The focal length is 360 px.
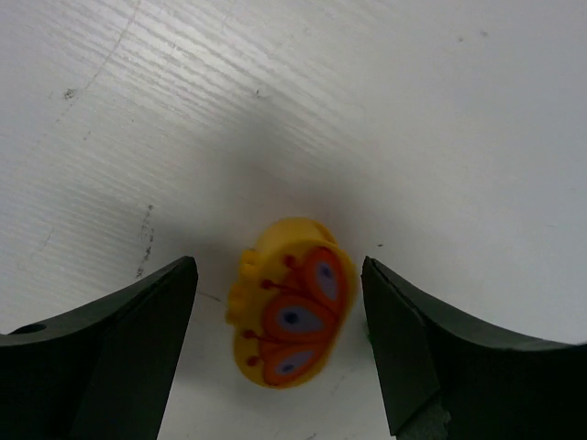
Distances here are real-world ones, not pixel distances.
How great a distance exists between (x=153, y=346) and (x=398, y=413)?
72mm

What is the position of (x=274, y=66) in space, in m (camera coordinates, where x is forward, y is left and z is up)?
(0.139, 0.007, 0.062)

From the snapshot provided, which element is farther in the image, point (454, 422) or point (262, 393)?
point (262, 393)

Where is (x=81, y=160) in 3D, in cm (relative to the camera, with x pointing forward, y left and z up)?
(13.9, 8.3, 2.5)

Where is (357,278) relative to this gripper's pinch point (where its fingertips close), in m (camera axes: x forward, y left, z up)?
(0.019, -0.036, -0.008)

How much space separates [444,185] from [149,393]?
0.464 feet

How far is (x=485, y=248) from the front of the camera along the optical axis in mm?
174

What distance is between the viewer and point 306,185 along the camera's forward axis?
0.15 metres

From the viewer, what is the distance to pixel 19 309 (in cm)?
15.1

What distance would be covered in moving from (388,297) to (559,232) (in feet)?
0.42

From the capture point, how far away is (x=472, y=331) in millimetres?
76

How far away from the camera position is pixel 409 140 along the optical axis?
0.506 ft

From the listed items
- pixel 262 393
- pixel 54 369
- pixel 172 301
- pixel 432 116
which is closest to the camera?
pixel 54 369

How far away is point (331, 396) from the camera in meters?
0.19

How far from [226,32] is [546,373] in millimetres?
139

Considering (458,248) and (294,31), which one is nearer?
(294,31)

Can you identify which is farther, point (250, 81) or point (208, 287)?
point (208, 287)

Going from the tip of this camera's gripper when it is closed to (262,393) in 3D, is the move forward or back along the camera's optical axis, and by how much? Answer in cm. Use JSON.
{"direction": "forward", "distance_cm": 3.0}

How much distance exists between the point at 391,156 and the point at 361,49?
0.04 meters

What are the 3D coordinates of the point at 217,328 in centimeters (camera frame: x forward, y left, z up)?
(16.6, 3.5, -4.8)

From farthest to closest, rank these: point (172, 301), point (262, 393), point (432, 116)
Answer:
point (262, 393) → point (432, 116) → point (172, 301)

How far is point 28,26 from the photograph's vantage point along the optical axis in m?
0.12

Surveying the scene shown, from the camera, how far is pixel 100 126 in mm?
136

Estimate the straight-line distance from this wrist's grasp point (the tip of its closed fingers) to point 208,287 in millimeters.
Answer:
35

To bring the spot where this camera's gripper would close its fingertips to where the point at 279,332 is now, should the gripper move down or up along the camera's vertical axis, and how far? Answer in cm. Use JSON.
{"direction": "down", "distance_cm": 2.2}

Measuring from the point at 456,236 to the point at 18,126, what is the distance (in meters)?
0.19

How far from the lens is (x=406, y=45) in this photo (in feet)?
0.47
